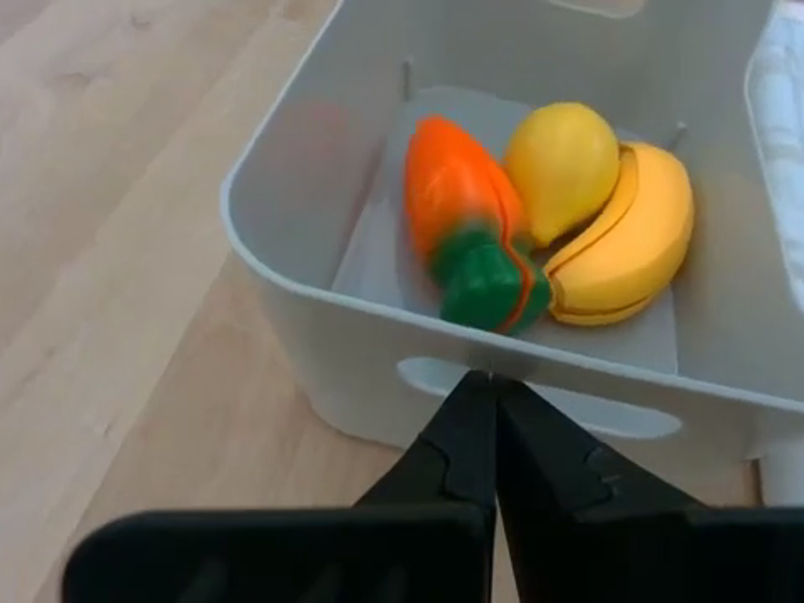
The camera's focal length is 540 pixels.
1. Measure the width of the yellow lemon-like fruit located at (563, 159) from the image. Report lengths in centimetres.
4.0 centimetres
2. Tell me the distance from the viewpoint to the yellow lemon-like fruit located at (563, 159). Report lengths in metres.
0.192 metres
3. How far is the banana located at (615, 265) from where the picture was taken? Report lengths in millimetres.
181 millimetres
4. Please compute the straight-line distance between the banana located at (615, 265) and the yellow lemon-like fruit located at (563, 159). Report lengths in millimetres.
42 millimetres
